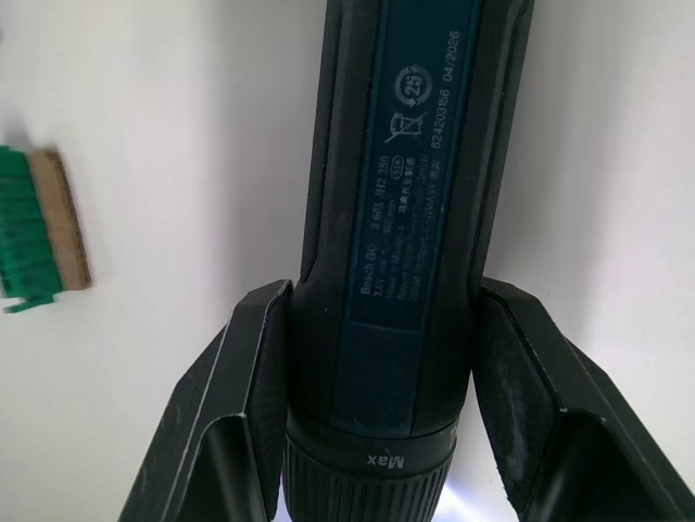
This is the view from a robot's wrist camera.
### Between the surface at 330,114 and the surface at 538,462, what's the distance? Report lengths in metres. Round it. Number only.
0.06

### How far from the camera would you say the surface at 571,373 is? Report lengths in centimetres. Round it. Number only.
6

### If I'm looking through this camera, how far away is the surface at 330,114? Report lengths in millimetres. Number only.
72

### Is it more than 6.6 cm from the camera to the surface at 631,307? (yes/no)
yes

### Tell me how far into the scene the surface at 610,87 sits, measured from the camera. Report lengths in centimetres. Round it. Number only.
9

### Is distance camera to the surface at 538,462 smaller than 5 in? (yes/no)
yes

